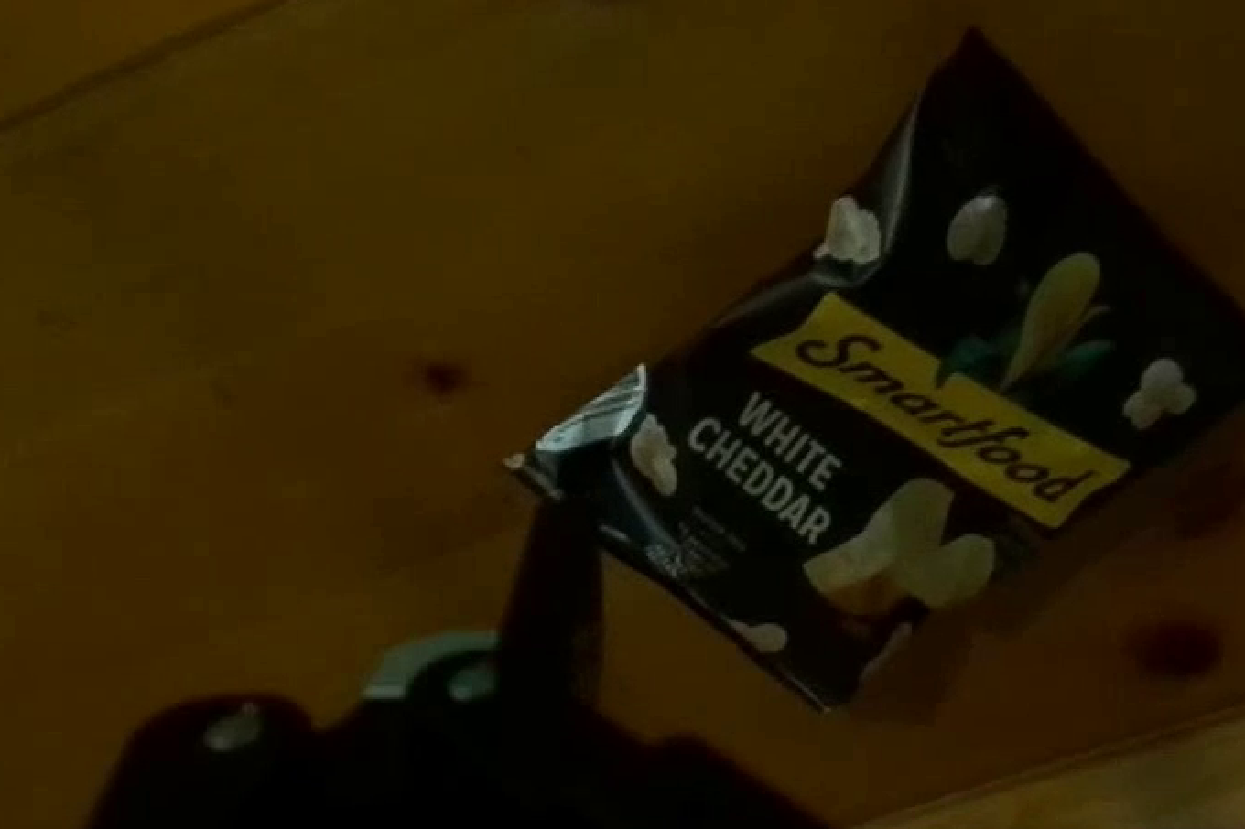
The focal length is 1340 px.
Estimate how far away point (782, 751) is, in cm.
42.5
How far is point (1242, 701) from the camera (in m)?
0.42
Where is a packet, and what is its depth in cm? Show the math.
Position in the image: (987, 354)
Opposite edges: (692, 607), (1129, 200)
Apparent size = sqrt((1129 - 692)**2 + (607 - 200)**2) = 597 px
Actual size ~ 14.7 cm
Depth = focal length * actual size / apparent size = 1340 * 14.7 / 597 = 33.0 cm
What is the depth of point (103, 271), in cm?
34.6
